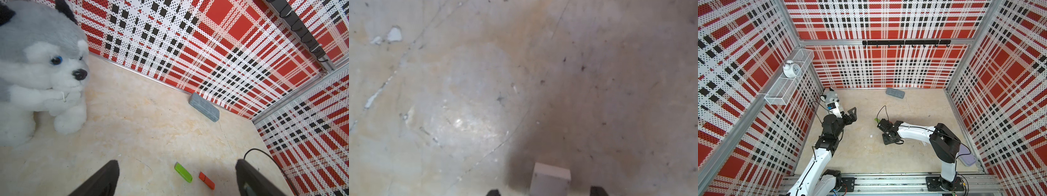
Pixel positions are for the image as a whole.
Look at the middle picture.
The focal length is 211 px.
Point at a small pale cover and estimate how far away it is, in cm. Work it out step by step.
Position in the image: (549, 185)
Opposite edges: (531, 181), (568, 190)
Span in the image = √((568 - 531)² + (190 - 181)²) = 38 px
Actual span ≈ 1.8 cm
Depth = focal length × actual span / span in the image = 211 × 1.8 / 38 = 10.0 cm
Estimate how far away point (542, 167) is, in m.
0.103
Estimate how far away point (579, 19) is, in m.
0.090
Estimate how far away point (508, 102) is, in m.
0.099
